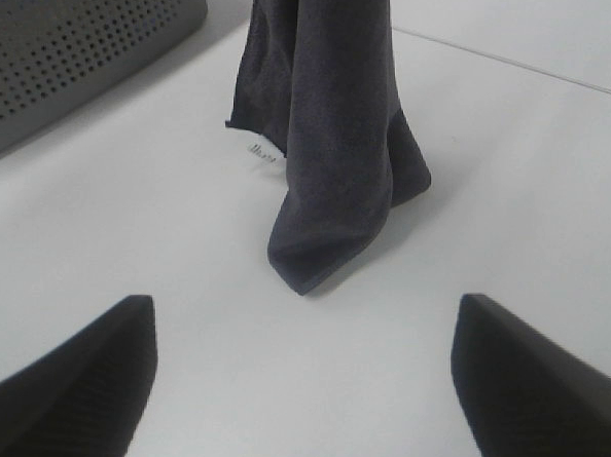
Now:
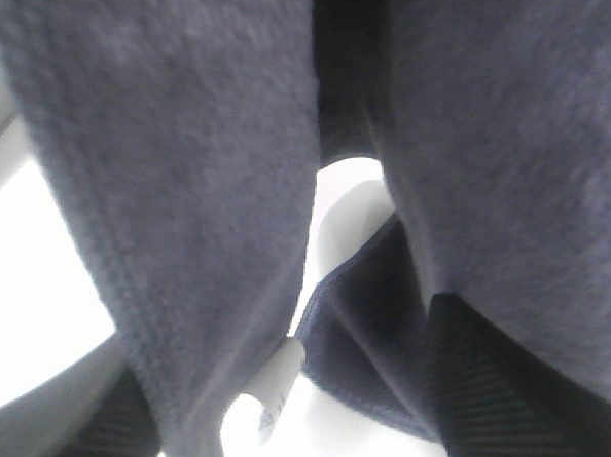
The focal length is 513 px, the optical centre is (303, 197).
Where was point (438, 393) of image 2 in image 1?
on the gripper
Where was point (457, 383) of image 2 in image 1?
on the gripper
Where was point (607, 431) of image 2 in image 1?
on the gripper
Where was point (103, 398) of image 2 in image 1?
on the gripper
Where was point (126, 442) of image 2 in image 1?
on the gripper
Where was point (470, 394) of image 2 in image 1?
on the gripper
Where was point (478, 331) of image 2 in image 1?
on the gripper
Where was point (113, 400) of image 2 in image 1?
on the gripper
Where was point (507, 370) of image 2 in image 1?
on the gripper
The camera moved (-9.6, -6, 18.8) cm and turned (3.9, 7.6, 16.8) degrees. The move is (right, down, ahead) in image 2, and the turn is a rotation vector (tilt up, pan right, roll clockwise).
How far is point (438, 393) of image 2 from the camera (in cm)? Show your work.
Match in image 1: it moves with the camera, so can't triangulate
Depth by eye: about 11.1 cm
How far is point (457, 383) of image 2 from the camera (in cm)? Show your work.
Match in image 1: it moves with the camera, so can't triangulate
Depth by eye: about 10.1 cm
